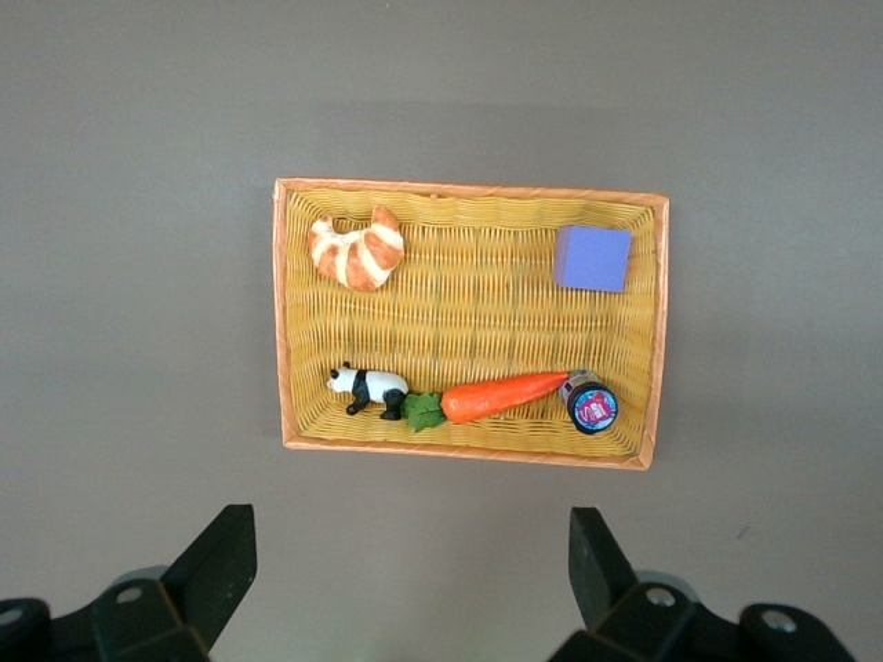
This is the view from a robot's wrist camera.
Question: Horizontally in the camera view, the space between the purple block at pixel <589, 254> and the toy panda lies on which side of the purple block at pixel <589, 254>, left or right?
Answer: left

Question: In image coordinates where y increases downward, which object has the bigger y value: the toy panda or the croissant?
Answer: the toy panda

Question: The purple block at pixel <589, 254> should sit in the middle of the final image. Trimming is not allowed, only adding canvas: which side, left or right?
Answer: right

